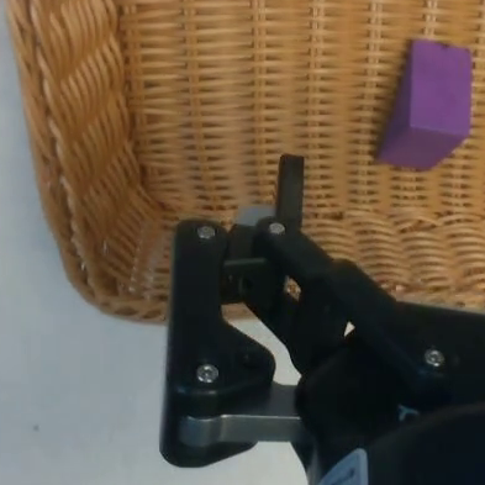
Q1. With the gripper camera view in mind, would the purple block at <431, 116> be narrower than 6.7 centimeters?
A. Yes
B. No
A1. A

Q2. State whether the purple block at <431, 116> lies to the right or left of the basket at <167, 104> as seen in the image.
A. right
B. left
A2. A

